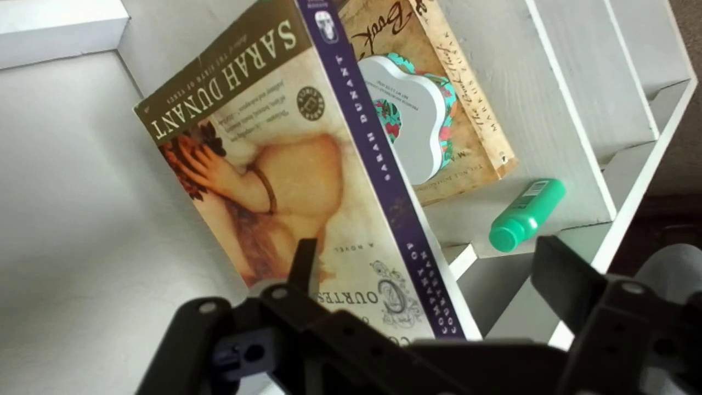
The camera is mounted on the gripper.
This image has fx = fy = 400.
Operator: Tell me the distance from the viewpoint to the book at 307,181. Report lengths in inches. Reply in plain English.
Robot: It's about 6.6 inches away.
Operator: How far apart are pixel 589,151 and the book at 307,181 in real space, point to point, in inches? Reply in plain English.
Robot: I'd say 10.6 inches.
Operator: which is nearer, pixel 220,86 or pixel 140,37
Reply in plain English.
Robot: Pixel 220,86, it seems.
Operator: I'm checking: pixel 589,151 further than 19 inches from the camera? Return a boolean.
Robot: false
